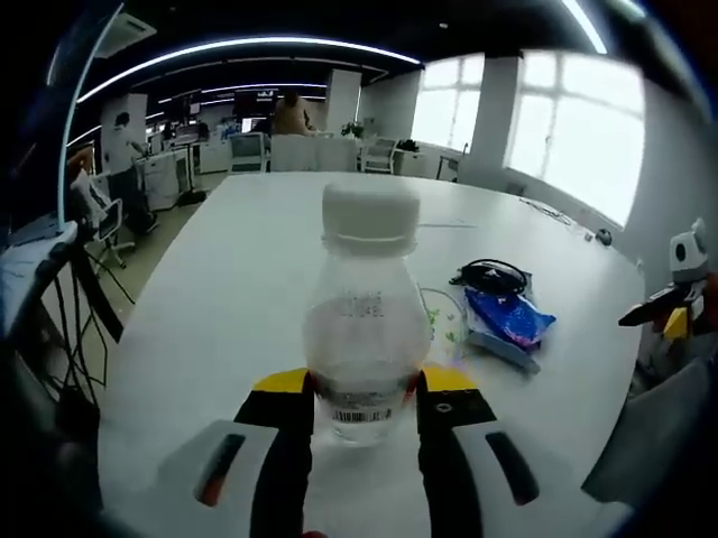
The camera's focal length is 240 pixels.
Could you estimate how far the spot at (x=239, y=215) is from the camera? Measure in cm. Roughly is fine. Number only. 47
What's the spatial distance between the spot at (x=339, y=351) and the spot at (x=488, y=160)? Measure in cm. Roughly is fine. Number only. 333
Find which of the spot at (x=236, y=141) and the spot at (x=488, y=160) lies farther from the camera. spot at (x=488, y=160)
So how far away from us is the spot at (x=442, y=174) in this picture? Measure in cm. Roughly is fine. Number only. 320
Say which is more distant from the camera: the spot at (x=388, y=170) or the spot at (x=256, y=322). spot at (x=388, y=170)
